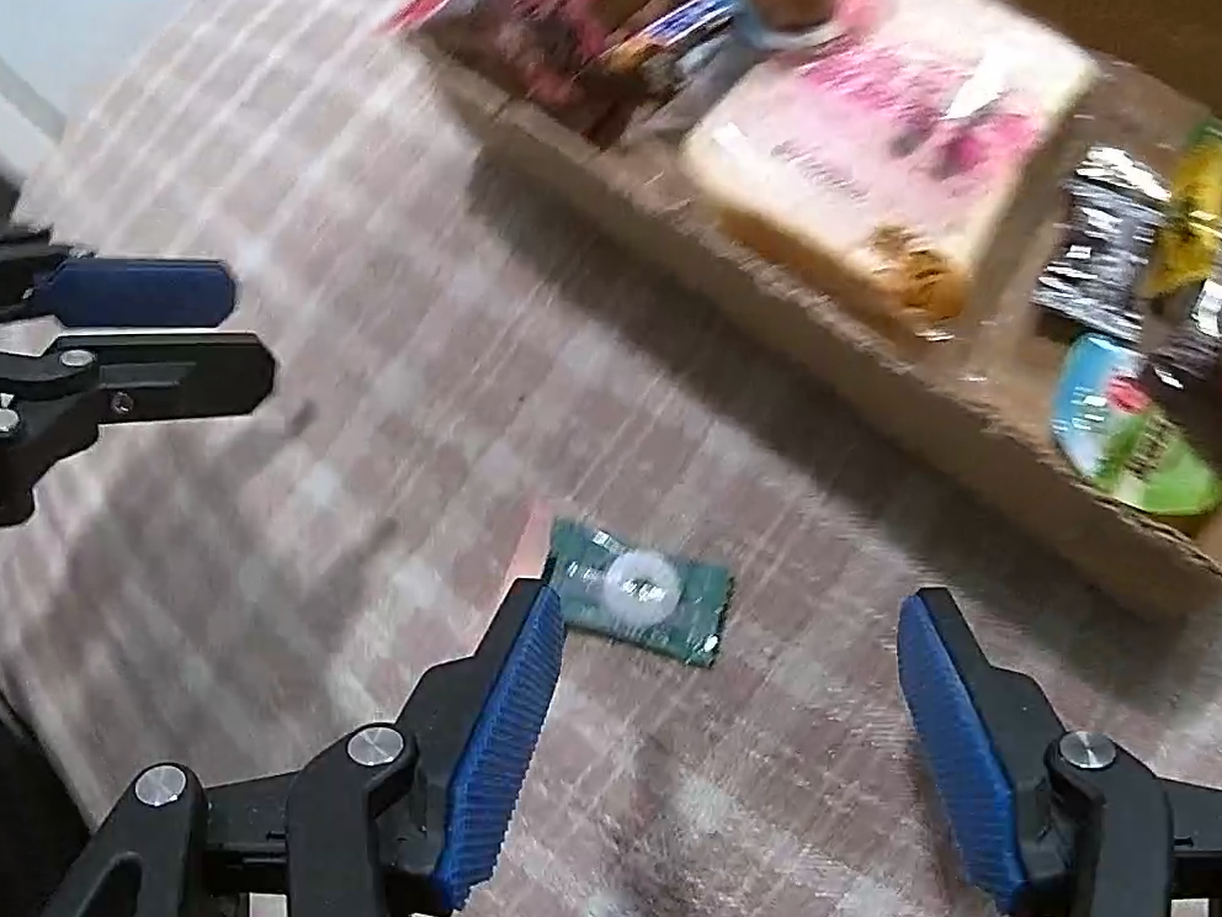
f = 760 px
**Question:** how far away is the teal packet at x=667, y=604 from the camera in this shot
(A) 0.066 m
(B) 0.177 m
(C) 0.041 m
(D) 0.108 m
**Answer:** (B) 0.177 m

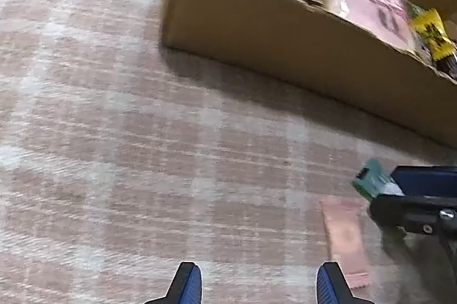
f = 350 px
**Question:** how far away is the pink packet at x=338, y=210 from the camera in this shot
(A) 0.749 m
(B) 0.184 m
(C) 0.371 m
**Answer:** (B) 0.184 m

